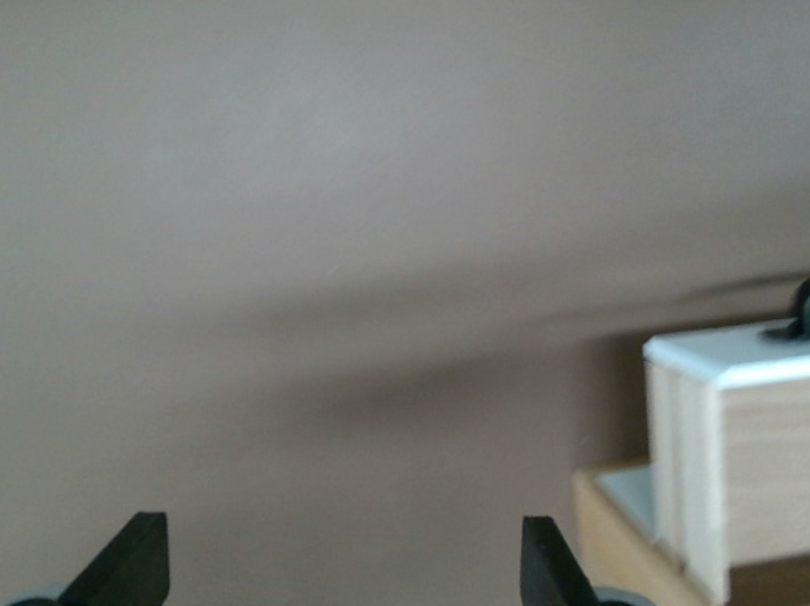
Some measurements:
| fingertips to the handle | Right 11 in; up 2 in; forward 8 in |
